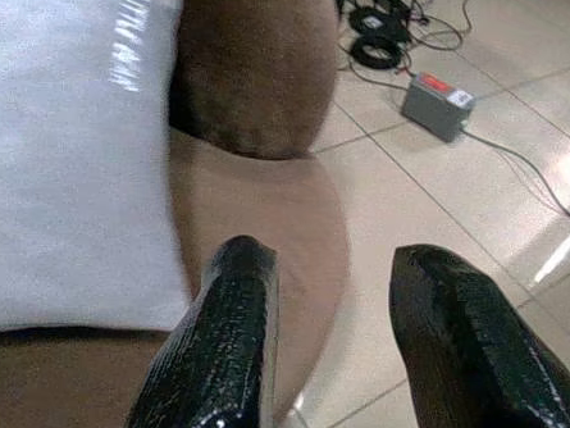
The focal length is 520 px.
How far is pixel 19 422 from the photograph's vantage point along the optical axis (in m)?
0.38

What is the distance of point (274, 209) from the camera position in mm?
608

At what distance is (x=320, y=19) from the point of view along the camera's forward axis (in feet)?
1.93

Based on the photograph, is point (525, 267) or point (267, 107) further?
point (525, 267)

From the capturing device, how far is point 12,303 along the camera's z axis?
0.32 metres

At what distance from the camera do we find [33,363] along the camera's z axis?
1.308 ft

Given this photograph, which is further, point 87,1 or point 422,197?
point 422,197

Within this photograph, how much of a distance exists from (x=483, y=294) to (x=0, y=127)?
0.40 metres

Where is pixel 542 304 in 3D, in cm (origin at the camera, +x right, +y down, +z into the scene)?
(49.4, 17.4, 99.1)

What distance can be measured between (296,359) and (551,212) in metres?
0.94

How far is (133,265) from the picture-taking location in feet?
1.21

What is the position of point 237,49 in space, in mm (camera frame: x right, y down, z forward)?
(-53, -182, 583)

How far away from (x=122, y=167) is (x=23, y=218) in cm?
9.0

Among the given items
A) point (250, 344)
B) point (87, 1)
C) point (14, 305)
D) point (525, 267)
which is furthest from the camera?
point (525, 267)

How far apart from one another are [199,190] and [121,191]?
0.672ft

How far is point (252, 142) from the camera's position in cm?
63.7

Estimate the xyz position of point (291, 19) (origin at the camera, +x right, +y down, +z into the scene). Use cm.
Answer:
(0.7, -21.1, 57.1)

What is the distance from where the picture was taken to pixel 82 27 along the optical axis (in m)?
0.49

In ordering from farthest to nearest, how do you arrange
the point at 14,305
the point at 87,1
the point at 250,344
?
the point at 87,1
the point at 14,305
the point at 250,344

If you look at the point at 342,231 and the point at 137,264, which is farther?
the point at 342,231

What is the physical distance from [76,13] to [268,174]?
0.891 feet

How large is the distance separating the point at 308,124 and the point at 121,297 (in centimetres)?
35.8

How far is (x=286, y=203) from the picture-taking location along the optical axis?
2.039 feet
